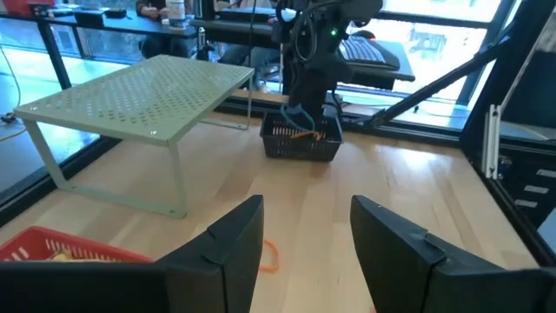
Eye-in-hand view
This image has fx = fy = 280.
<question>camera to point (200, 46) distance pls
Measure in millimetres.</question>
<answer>Around 1061 mm</answer>
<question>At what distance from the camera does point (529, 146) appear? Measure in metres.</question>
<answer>Around 0.620 m</answer>
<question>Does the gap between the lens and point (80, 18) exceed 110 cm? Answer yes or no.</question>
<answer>Yes</answer>
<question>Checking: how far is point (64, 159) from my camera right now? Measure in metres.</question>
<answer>Around 0.478 m</answer>
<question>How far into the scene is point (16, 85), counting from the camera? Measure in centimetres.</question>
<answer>Around 267.4 cm</answer>
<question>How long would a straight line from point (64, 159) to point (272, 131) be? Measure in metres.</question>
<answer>Around 0.382 m</answer>
